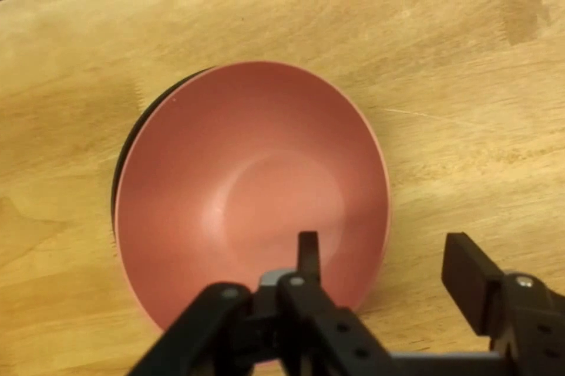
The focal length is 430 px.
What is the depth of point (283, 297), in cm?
11.8
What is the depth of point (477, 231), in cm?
30.1
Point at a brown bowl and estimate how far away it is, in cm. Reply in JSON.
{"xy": [255, 176], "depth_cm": 31.8}
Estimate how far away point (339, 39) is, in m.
0.310
